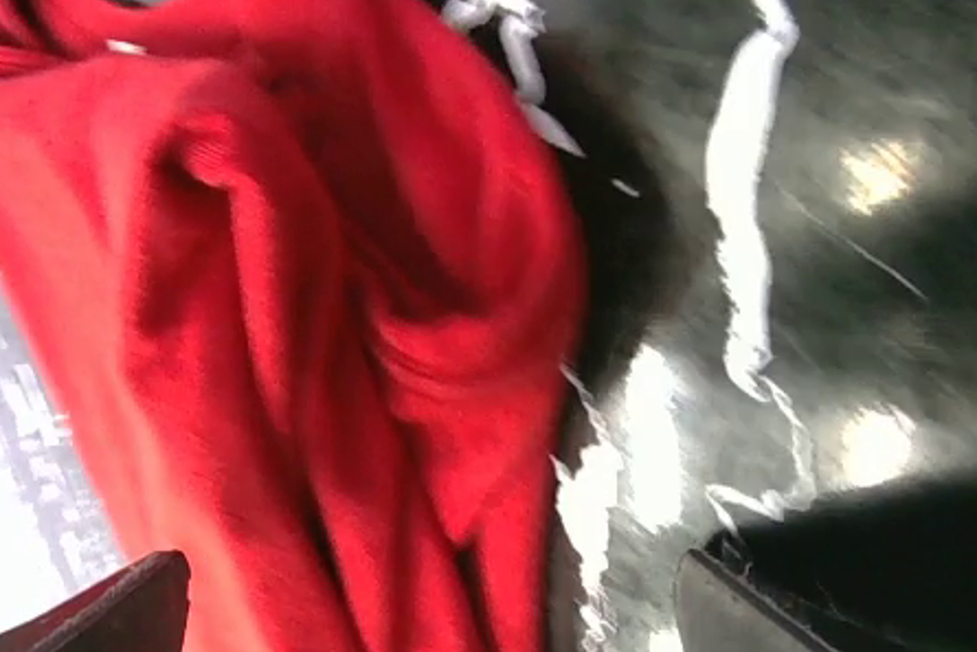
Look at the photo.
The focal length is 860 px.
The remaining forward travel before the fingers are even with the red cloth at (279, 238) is 28 mm.
